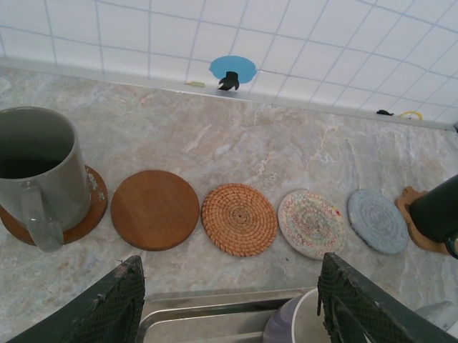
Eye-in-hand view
how far ahead of the gripper tips is the rattan coaster at (239, 218) along its axis
A rough figure will do. Write numbers in words. Twenty-four centimetres.
Which way, and how far, should the hand shift sideways to be centered on the blue coaster at (376, 219)? A rough figure will do. Write numbers in words. Right twenty-three centimetres.
What is the remaining forward travel for the fingers to reach the blue coaster at (376, 219)? A rough figure will do. Write numbers in words. Twenty-nine centimetres.
How far ahead of the fingertips is the mug at (45, 192), measured along the gripper's pointing direction? A rough figure will do. Write numbers in words. Thirteen centimetres.
Do I correct left or right to get aligned with the mug at (45, 192)? Left.
Should the end effector go left or right so it's aligned with the rattan coaster at (239, 218)? Right.
